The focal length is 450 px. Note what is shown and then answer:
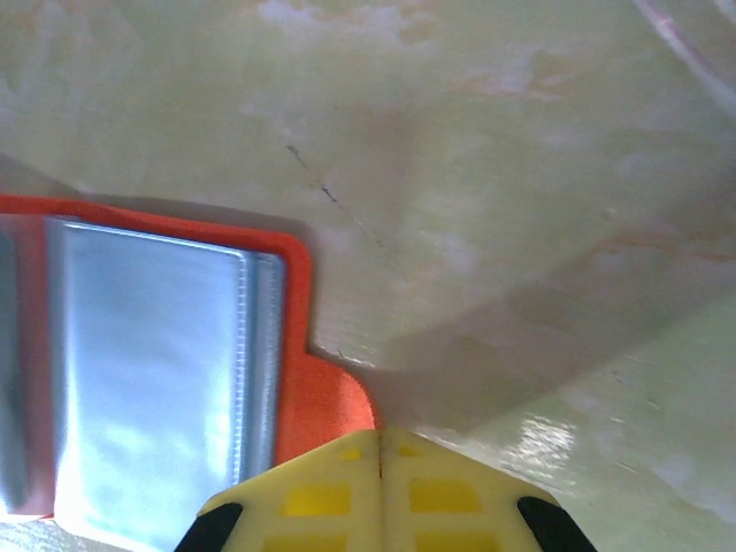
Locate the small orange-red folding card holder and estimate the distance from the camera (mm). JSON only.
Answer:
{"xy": [150, 380], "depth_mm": 126}

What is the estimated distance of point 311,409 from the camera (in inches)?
4.69

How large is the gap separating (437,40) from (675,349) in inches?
3.31

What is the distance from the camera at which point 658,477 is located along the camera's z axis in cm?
10.2

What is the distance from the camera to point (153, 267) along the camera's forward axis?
12.0 cm

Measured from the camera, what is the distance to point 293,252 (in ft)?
0.37

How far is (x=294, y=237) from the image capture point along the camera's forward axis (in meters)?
0.11

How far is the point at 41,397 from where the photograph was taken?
13.6 cm

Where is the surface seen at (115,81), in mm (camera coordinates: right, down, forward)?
(-68, -52, 117)

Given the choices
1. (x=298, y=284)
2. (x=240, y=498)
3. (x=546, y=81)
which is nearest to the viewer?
(x=240, y=498)

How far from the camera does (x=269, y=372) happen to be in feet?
0.39

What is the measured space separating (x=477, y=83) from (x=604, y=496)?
0.10m

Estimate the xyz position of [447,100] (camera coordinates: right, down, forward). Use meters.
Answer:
(0.017, -0.039, 0.098)

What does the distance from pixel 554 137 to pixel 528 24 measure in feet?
0.08

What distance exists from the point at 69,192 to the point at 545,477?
14.9cm

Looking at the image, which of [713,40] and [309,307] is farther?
[309,307]

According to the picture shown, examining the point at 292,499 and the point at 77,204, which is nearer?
the point at 292,499

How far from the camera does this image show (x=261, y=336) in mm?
117
